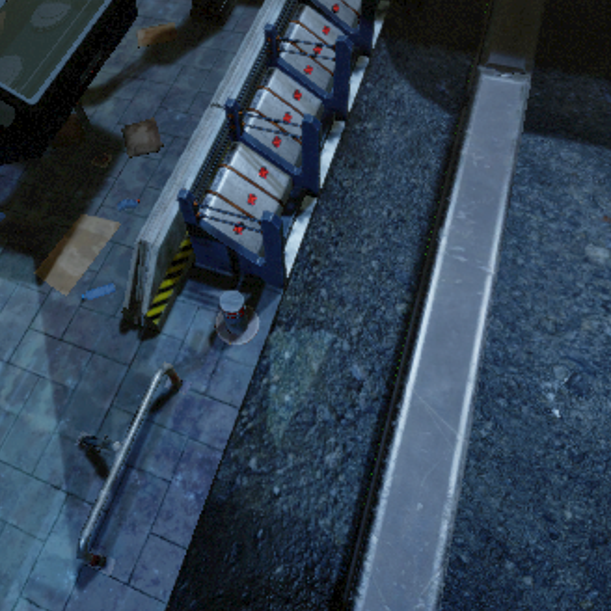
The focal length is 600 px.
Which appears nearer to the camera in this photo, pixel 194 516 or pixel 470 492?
pixel 194 516

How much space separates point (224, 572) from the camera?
580 cm

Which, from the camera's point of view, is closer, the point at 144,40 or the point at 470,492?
the point at 470,492

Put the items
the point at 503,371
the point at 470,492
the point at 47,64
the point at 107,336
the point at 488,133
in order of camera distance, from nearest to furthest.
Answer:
the point at 47,64, the point at 107,336, the point at 470,492, the point at 503,371, the point at 488,133

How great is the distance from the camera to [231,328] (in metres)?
6.05

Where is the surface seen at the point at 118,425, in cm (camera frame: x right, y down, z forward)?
(-182, 113, 577)

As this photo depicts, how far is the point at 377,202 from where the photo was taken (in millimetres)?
7750

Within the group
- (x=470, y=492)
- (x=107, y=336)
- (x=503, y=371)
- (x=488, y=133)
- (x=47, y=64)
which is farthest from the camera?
(x=488, y=133)

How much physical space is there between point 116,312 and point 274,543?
2.71 m

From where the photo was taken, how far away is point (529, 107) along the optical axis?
8828mm

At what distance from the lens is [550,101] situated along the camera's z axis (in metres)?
8.87

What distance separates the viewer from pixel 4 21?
558 cm

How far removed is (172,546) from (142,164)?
13.8 ft

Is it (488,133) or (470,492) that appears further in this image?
(488,133)

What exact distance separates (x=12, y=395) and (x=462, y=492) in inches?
182

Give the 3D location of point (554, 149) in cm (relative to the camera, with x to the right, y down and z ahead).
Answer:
(331, -217, 850)

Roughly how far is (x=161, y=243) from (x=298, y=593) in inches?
138

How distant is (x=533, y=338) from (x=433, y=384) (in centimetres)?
170

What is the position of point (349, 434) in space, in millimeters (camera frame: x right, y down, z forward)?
(394, 1299, 6772)

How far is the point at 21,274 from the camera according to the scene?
21.1 ft

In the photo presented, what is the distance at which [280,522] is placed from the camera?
6227mm

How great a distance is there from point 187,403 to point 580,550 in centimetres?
390

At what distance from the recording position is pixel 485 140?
302 inches
